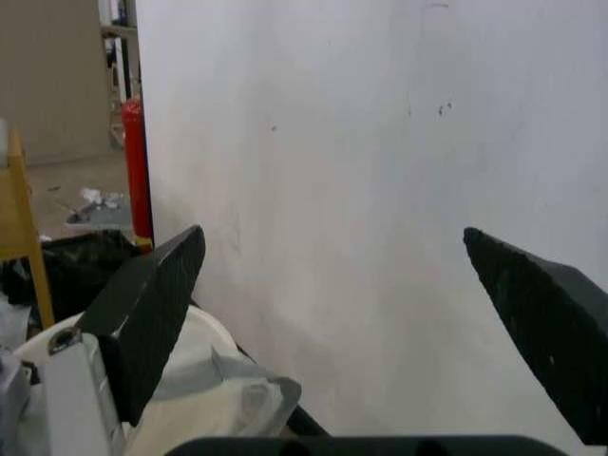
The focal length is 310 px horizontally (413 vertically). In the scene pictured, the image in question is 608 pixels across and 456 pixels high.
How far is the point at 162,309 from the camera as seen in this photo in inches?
3.45

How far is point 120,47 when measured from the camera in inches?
109.23

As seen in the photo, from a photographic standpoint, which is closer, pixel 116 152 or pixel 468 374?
pixel 468 374

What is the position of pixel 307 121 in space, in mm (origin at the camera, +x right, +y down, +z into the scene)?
(13, -131, 491)

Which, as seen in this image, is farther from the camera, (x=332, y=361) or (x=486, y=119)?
(x=332, y=361)

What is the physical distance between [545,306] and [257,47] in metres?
0.54

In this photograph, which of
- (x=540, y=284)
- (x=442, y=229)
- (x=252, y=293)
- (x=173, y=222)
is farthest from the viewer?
(x=173, y=222)

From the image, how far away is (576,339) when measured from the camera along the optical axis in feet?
0.25

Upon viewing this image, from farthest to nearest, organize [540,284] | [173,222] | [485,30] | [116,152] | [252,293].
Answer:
[116,152], [173,222], [252,293], [485,30], [540,284]

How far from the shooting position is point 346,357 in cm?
51.5

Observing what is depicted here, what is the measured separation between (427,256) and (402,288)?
0.05m

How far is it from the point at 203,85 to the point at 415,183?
0.49 m

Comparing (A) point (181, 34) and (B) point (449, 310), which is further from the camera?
(A) point (181, 34)

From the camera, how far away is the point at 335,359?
53.1cm

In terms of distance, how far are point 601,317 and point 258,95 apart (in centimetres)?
54.4

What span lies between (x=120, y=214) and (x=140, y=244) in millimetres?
432

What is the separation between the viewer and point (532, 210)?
31.1cm

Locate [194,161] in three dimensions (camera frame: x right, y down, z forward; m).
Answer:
(-0.252, -0.126, 0.743)

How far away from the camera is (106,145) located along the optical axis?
212.0 centimetres

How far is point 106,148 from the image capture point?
6.957 ft

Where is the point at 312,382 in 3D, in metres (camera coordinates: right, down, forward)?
(0.025, 0.216, 0.584)

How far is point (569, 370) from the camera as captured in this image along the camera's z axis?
0.257 ft

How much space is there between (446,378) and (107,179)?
1973 millimetres
